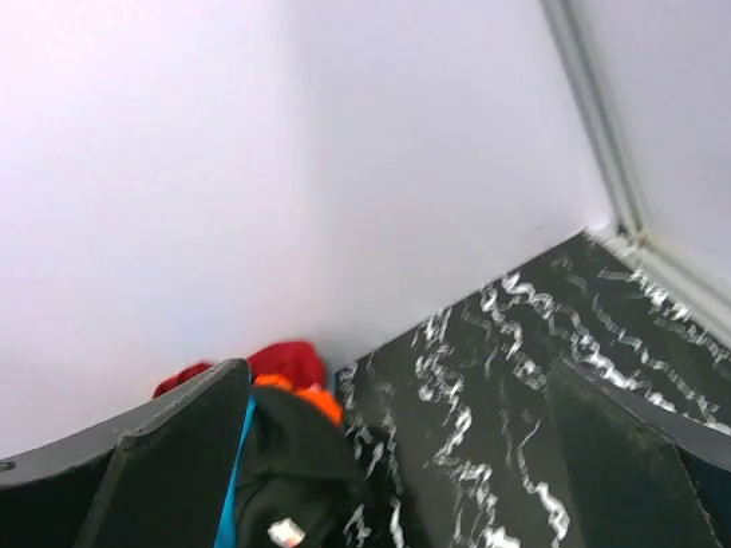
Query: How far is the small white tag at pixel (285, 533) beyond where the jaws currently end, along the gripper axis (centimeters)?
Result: 5.7 centimetres.
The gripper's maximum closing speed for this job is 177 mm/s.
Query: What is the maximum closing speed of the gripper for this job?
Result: The maximum closing speed of the gripper is 177 mm/s.
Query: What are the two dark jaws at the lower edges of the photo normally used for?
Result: Gripping and holding objects
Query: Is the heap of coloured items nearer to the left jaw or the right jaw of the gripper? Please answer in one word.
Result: Left
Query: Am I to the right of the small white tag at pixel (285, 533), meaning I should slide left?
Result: Yes.
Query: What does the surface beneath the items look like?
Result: It is a dark surface with white, marble-like veins.
